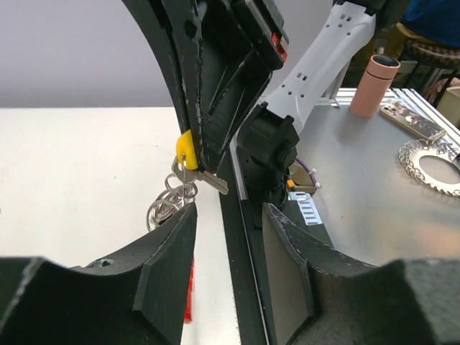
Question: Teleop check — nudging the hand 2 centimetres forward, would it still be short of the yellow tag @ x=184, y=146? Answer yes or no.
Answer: Yes.

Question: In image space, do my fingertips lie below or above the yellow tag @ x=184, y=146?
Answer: Below.

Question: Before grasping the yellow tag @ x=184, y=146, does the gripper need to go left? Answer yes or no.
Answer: Yes.

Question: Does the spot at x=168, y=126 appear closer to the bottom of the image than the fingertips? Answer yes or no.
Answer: No.

